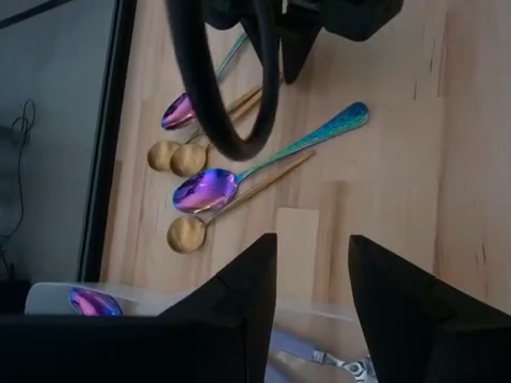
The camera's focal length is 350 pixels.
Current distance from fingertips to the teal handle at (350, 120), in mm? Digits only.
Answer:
204
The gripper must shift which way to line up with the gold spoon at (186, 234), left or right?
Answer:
left
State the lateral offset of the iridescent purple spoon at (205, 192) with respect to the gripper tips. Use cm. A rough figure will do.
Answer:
left: 9
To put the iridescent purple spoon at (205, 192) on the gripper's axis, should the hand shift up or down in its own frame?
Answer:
down
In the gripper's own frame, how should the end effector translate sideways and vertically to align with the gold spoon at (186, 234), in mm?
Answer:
left: 114, then down: 103
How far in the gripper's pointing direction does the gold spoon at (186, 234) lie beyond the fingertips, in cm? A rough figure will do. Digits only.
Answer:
22
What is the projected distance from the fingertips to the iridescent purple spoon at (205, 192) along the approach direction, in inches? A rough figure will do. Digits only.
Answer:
9
